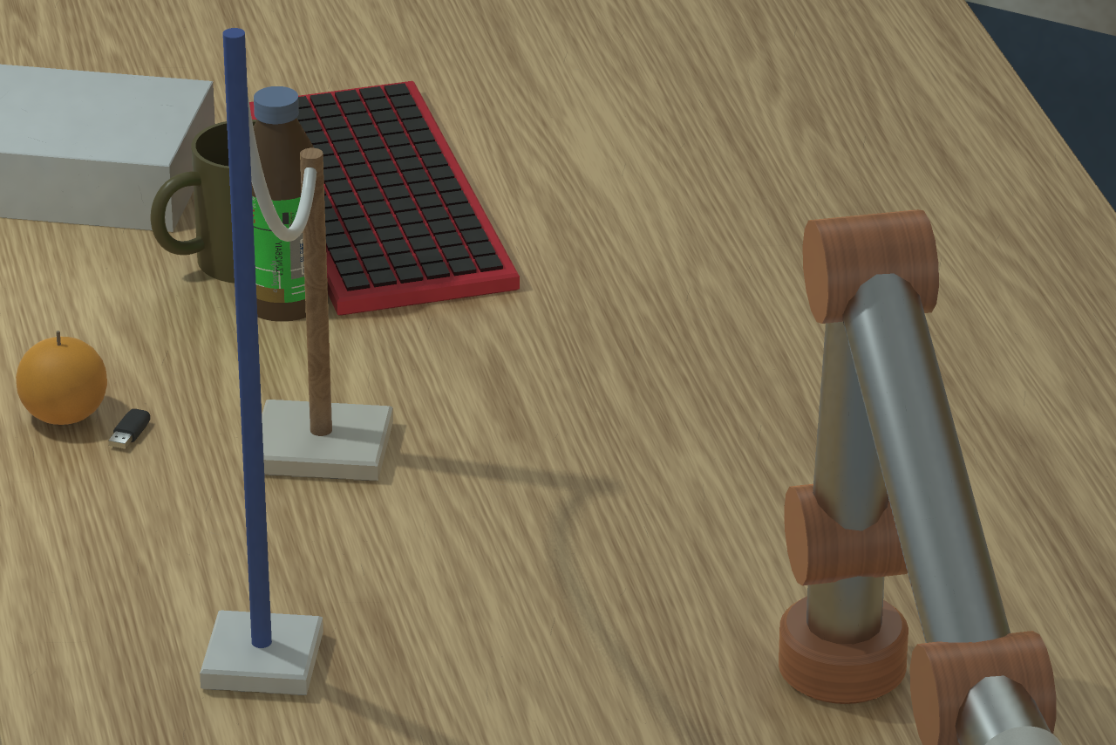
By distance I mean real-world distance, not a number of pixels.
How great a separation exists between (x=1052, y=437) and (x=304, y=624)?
53.3 cm

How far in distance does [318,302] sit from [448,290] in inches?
9.32

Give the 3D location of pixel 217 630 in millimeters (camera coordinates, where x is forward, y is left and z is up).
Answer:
(2529, 206, -156)

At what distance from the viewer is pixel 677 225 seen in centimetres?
298.0

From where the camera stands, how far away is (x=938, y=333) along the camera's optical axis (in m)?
2.854

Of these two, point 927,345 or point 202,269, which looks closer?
point 927,345

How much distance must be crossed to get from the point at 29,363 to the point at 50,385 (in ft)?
0.075

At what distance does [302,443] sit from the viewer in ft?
8.883

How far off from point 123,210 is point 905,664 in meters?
0.754

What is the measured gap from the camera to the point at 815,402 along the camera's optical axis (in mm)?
2778

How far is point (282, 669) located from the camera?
2495 millimetres

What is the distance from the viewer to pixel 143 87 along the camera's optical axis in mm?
3043

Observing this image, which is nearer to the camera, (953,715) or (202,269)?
(953,715)

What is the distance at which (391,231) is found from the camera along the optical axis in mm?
2939

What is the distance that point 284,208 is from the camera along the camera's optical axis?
282.1cm

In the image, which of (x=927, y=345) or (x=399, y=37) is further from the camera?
(x=399, y=37)

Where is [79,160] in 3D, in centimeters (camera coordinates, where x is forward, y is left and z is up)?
(295.3, 33.8, 15.0)
